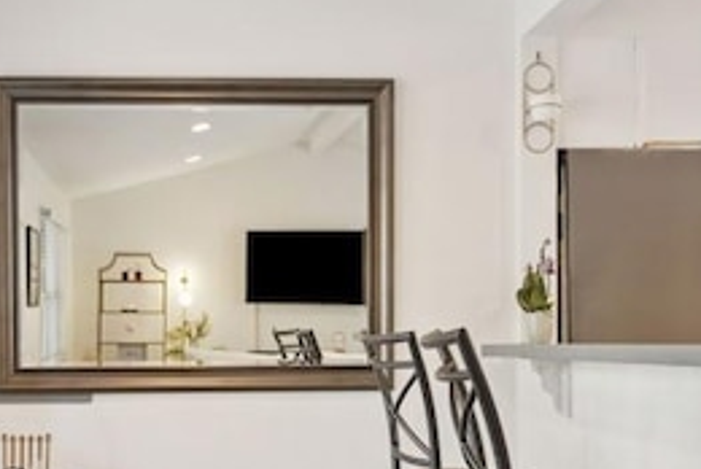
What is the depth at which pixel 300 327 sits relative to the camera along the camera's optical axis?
2.98 meters

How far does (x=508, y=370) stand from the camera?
3104mm

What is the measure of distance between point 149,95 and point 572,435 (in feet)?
5.53

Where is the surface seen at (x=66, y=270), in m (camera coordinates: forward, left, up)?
(2.85, 0.94, -0.12)

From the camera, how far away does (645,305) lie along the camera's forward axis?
2.89 m

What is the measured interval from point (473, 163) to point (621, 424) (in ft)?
3.57

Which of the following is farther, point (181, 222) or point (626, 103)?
point (626, 103)

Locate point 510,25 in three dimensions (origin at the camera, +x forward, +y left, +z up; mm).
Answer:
(3224, -517, 690)

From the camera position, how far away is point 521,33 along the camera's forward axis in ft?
10.4

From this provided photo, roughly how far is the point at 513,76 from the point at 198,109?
3.50 ft

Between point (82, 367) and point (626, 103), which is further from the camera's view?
point (626, 103)

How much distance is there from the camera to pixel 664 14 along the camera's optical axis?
3.66 m

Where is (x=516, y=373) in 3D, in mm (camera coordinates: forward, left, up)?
(3087, -540, -472)

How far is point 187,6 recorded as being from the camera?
3.01 meters

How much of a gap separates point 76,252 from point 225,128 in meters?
0.64

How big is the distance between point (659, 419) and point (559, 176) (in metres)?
1.06

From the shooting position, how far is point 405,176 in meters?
3.10

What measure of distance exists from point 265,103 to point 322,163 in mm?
272

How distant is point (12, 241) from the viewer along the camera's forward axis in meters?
2.84

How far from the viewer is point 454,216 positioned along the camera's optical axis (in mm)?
3118
